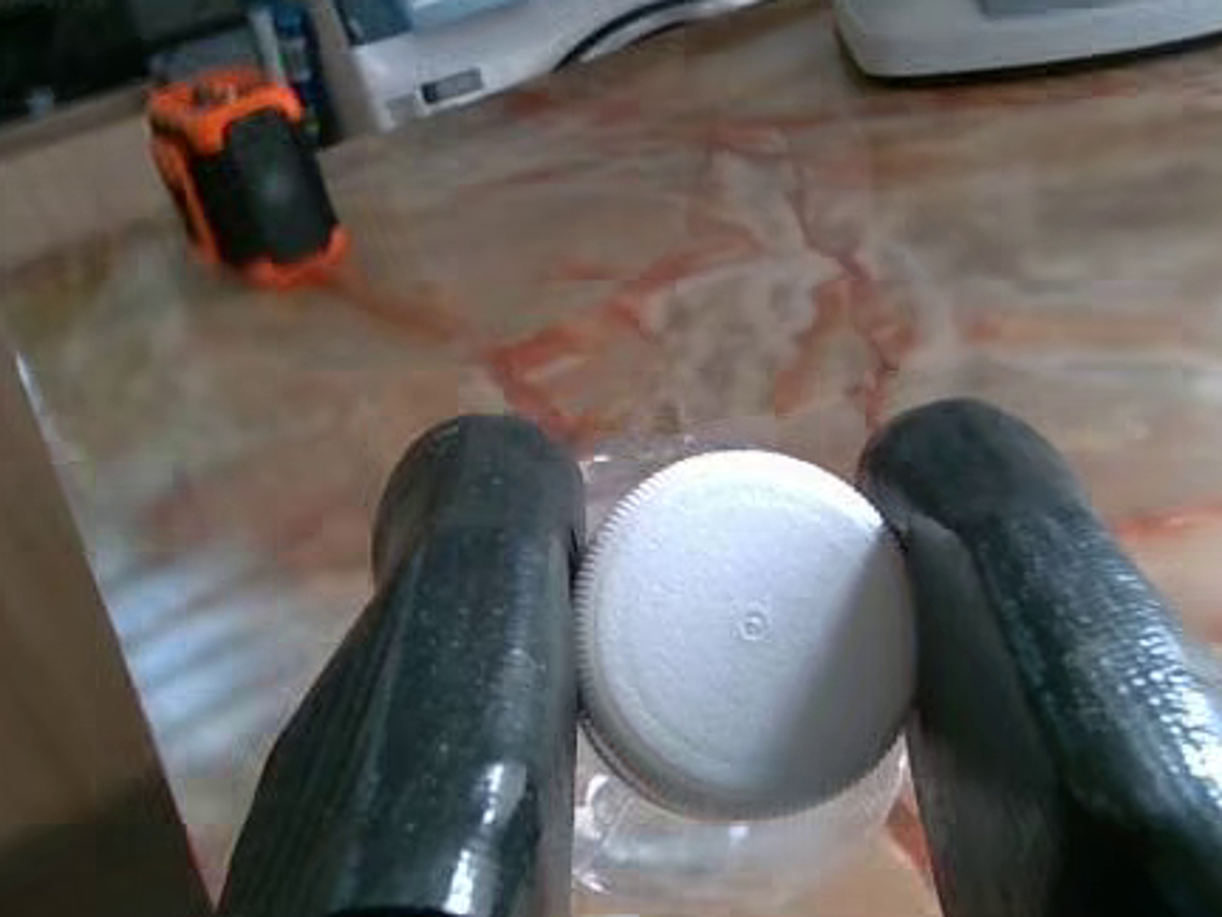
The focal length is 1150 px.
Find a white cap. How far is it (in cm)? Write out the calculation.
Location: (742, 592)
Edge pixels: (732, 451), (758, 815)
Apparent size = √((758 − 732)² + (815 − 451)²) = 365 px
Physical size ≈ 2.8 cm
Distance from the camera = focal length × physical size / apparent size = 1150 × 2.8 / 365 = 8.8 cm
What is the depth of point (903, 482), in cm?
9.4
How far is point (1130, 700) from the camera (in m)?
0.062
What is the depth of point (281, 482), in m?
0.429
